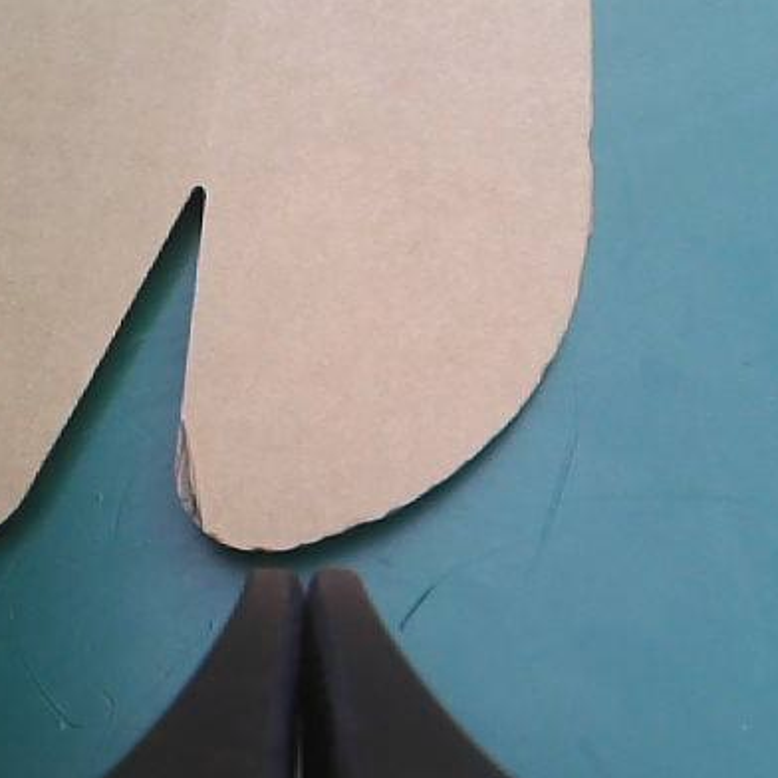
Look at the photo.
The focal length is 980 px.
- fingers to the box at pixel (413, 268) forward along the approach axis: 13 cm.
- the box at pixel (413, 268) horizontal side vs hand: Right.
